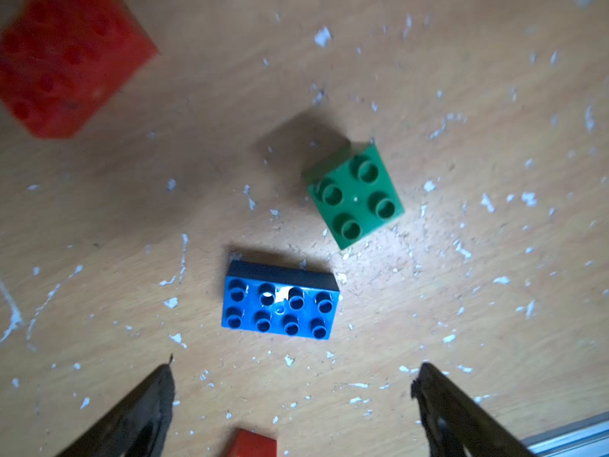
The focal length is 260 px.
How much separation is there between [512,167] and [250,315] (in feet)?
0.54

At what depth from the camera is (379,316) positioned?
174mm

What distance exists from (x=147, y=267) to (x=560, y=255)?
25.7 cm

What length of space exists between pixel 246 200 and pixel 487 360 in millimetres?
204

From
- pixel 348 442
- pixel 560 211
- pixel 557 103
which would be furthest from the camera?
pixel 348 442

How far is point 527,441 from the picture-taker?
9.03 inches

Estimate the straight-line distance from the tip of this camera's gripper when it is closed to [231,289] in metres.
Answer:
0.06

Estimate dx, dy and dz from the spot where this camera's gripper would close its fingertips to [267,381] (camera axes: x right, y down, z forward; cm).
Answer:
(-2.1, 5.1, 8.8)

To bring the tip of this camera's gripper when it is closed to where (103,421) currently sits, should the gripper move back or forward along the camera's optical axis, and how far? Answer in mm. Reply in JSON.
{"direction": "back", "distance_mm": 30}

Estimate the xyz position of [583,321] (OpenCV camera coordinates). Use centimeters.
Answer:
(19.7, 6.2, 19.3)

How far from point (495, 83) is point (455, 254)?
8.9 cm

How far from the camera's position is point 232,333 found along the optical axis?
0.17 meters

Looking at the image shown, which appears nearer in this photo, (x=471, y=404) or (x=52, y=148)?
(x=471, y=404)

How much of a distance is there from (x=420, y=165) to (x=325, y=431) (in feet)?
0.65

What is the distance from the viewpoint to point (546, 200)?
0.16 meters

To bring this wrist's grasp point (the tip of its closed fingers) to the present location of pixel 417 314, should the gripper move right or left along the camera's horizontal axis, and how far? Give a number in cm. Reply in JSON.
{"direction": "right", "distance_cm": 8.1}

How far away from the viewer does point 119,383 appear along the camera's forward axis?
0.17 metres

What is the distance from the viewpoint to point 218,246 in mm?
147

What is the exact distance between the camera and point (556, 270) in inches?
6.94

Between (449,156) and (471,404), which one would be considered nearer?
(471,404)

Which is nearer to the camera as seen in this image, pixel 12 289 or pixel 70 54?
pixel 70 54

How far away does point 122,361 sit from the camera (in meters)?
0.17

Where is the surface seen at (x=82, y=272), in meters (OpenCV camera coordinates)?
(-0.132, 0.025, 0.143)

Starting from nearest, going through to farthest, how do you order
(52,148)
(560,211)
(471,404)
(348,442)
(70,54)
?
(471,404) → (70,54) → (52,148) → (560,211) → (348,442)

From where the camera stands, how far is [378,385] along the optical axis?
0.19 m

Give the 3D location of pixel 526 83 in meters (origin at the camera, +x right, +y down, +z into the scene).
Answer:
(0.112, -0.069, 0.138)

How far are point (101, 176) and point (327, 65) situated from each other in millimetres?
127
